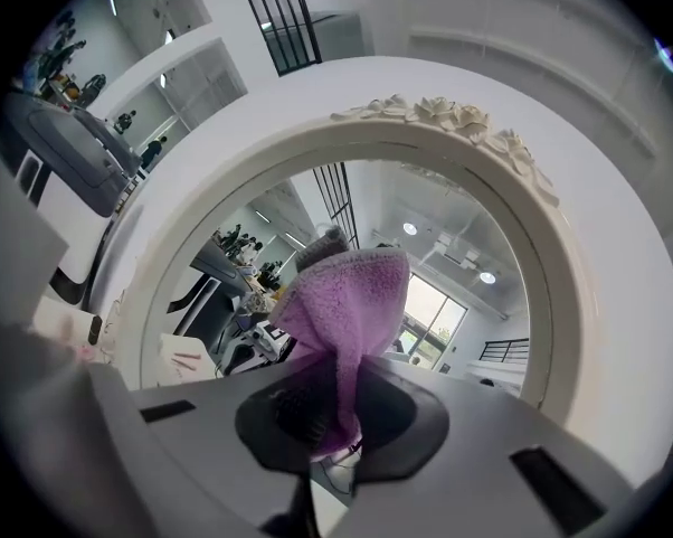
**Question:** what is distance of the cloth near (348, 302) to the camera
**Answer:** 9.1 cm.

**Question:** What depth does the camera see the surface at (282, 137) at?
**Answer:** 21.3 cm.

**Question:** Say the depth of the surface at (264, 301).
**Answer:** 235.0 cm.

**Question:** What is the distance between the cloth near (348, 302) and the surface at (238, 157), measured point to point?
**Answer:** 28.3 cm.

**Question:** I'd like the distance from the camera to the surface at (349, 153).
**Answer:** 23.6 cm.

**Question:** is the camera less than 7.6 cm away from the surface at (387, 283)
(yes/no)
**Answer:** No.

